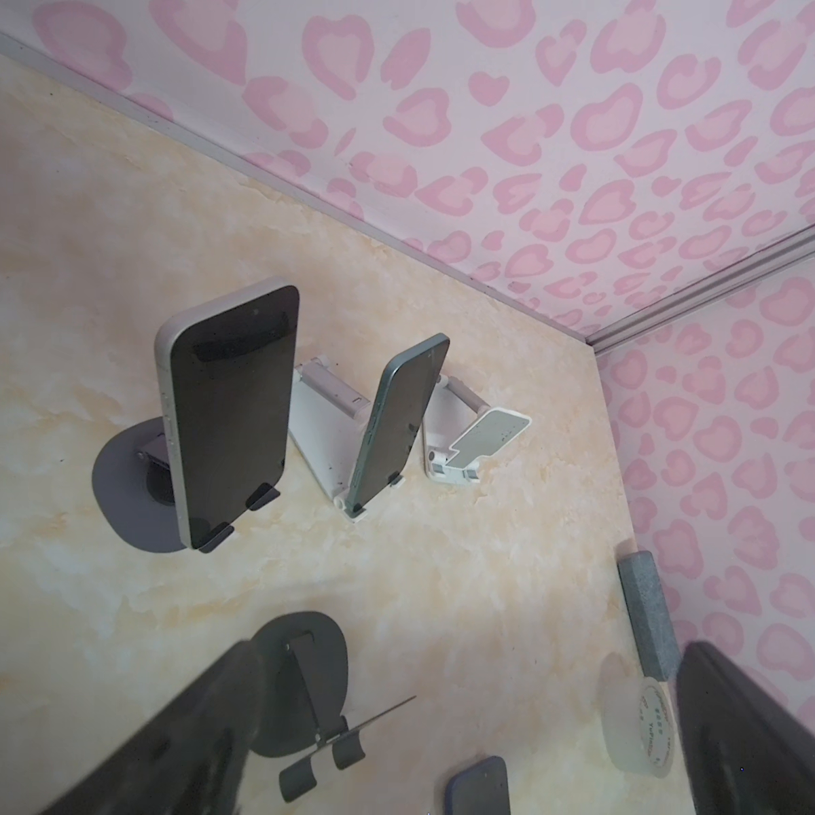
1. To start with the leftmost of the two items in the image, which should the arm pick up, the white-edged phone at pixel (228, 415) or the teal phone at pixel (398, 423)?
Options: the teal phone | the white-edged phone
the white-edged phone
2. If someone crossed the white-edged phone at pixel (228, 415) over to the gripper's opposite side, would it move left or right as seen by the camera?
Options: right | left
right
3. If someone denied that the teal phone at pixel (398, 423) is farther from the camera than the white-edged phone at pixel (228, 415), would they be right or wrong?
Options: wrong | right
wrong
